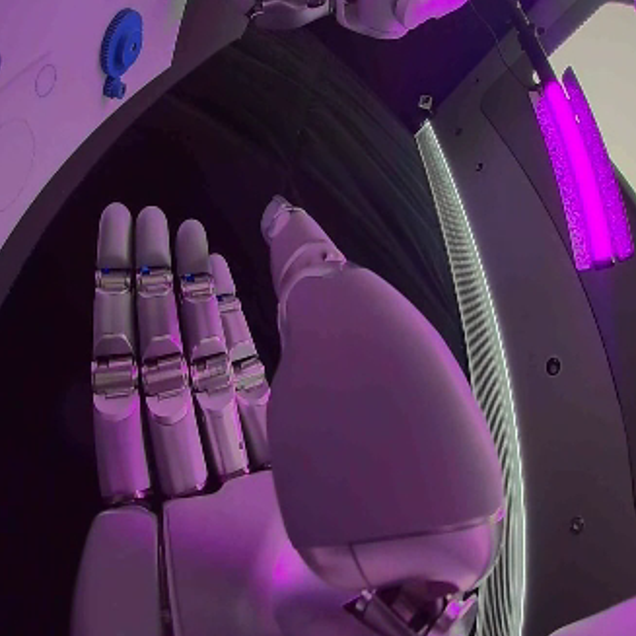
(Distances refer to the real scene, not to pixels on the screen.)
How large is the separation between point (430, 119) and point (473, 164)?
1206mm

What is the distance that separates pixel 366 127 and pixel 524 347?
1.58 metres

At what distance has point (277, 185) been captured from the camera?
85.1 centimetres

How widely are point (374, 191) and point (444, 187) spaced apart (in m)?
1.20

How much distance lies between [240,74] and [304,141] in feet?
1.34

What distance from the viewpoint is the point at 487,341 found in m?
1.34

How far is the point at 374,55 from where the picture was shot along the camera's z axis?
2.38m

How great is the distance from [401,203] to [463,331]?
76.2 cm

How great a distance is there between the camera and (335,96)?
1650 millimetres

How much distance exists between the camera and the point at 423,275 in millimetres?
1406

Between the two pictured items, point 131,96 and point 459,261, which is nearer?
point 131,96

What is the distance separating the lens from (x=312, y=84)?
4.853 feet

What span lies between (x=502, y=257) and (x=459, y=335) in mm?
506

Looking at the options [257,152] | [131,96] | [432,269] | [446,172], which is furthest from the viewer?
[446,172]

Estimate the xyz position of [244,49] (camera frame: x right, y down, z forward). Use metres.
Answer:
(-0.382, -1.188, 1.119)

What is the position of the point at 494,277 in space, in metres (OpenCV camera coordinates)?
(1.128, -0.203, 1.463)

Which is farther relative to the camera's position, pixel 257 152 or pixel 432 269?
pixel 432 269

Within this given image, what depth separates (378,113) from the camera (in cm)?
222.3

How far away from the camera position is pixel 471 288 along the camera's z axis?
1565mm

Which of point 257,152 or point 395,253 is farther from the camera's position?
point 395,253

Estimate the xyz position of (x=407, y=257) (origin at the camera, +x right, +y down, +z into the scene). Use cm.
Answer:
(47.9, -25.5, 135.1)

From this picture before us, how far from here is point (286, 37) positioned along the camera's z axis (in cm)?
162.6

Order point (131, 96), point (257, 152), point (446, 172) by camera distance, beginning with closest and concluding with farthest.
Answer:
point (131, 96), point (257, 152), point (446, 172)
